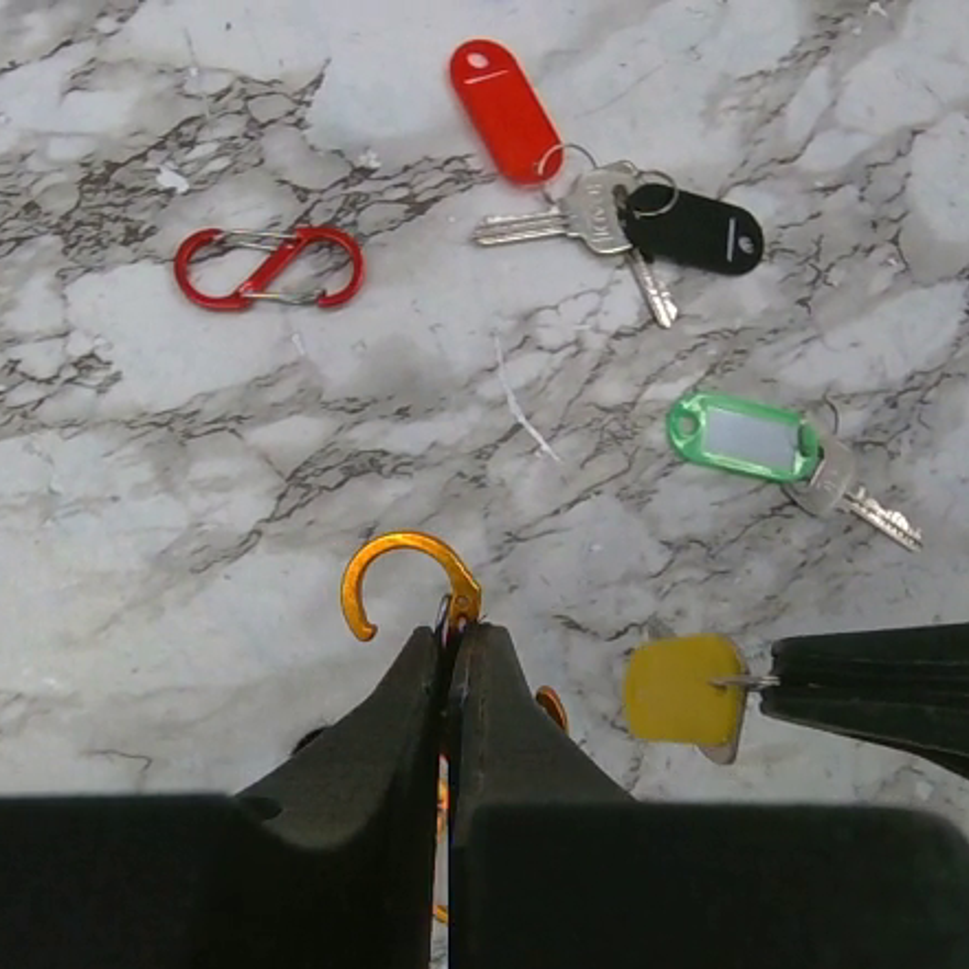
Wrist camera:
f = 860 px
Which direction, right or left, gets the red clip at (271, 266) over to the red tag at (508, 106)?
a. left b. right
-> b.
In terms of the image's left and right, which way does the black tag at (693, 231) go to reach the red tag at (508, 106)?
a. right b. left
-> b.
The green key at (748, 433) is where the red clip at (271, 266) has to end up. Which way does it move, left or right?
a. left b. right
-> b.
